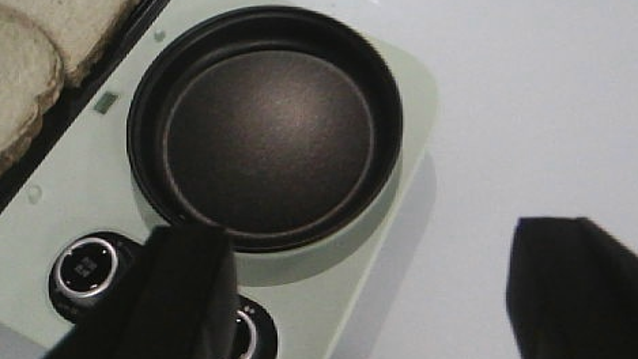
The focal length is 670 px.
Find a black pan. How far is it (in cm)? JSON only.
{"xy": [264, 132], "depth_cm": 42.1}
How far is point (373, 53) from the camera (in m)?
0.428
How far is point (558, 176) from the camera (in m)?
0.484
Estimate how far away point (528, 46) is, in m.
0.539
